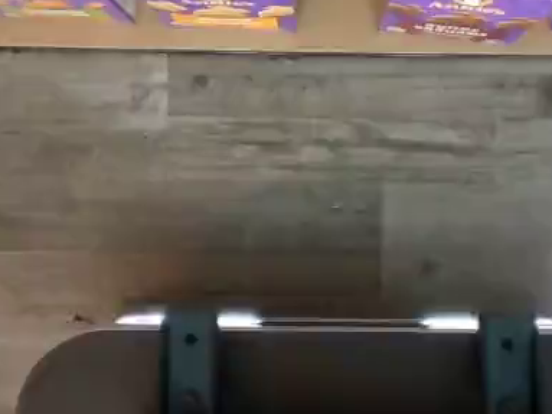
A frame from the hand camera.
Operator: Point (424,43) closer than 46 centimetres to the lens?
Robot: no
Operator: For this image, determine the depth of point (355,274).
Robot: approximately 99.0 centimetres
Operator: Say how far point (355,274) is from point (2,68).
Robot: approximately 46.9 centimetres
